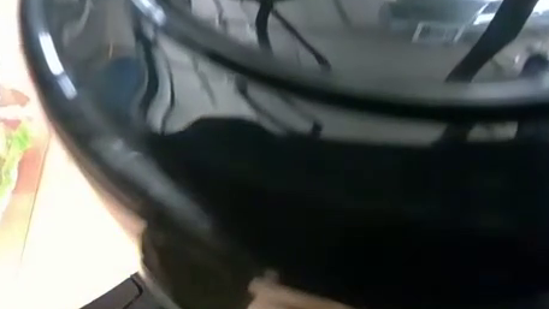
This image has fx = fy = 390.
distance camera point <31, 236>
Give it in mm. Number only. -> 254
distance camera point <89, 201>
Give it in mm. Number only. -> 273
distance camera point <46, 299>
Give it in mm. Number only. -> 232
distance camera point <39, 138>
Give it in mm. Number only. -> 298
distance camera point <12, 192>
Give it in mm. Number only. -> 270
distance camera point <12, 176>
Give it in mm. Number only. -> 251
